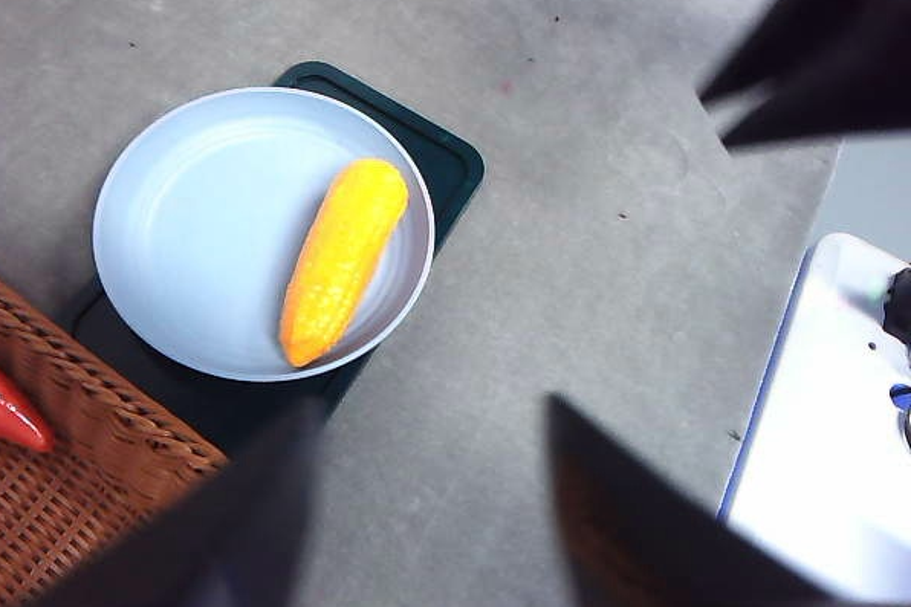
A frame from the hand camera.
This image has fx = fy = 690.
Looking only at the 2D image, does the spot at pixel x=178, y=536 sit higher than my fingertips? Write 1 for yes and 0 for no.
0.
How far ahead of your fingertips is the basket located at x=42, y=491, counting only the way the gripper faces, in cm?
Roughly 19.0 cm.
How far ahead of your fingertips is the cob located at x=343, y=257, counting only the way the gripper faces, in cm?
Roughly 29.0 cm.
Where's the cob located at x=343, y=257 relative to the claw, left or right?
Left.
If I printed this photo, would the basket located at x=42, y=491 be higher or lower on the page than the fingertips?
Lower.
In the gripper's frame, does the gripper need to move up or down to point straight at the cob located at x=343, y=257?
Down.
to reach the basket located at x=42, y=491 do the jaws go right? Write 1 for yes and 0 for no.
0
